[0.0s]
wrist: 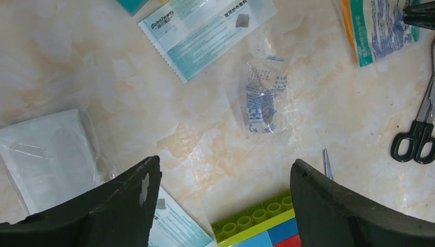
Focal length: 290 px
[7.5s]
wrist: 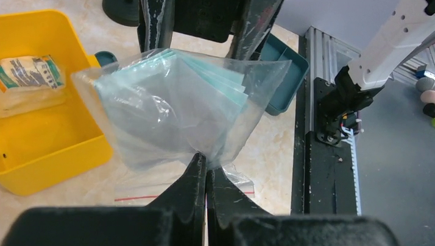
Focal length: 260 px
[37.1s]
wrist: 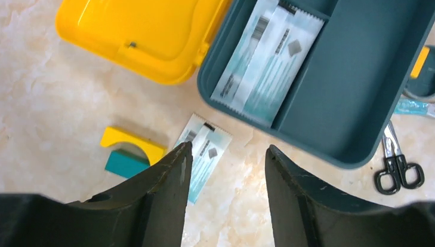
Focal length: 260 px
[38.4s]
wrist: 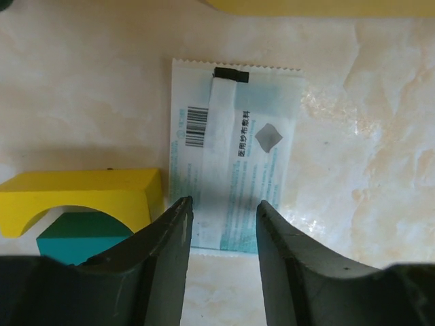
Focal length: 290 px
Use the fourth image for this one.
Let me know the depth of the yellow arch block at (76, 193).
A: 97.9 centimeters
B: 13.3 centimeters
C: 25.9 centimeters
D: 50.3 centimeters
B: 13.3 centimeters
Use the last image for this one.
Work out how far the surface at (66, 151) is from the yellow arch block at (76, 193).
3.2 centimeters
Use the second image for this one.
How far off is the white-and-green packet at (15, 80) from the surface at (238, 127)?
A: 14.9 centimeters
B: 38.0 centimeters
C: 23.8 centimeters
B: 38.0 centimeters
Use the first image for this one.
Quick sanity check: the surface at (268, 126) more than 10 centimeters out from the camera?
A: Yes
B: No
A: Yes
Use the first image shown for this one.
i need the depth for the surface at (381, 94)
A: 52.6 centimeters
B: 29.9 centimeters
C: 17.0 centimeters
B: 29.9 centimeters
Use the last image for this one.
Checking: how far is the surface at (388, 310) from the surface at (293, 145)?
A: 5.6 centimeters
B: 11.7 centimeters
B: 11.7 centimeters
